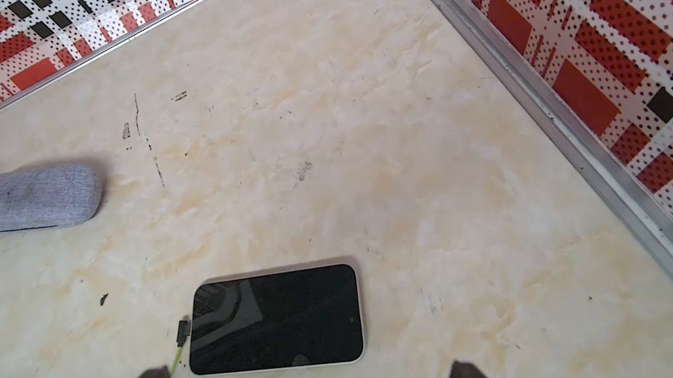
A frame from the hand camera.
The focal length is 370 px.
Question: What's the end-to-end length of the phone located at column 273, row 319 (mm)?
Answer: My estimate is 145 millimetres.

